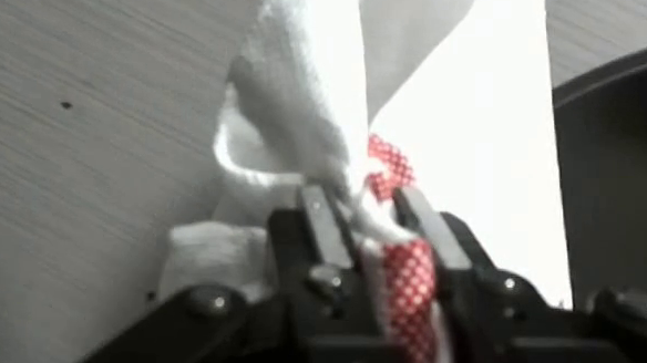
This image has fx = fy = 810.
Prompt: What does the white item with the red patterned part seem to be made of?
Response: Woven fabric

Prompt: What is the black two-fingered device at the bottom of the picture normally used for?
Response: It is used for gripping and holding things.

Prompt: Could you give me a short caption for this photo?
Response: A black gripper pinches a crumpled white cloth with a red-and-white patterned part above a grey surface.

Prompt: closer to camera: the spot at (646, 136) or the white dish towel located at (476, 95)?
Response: It's the white dish towel located at (476, 95).

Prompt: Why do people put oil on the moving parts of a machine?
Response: Oil reduces friction, so the parts move smoothly and wear out more slowly.

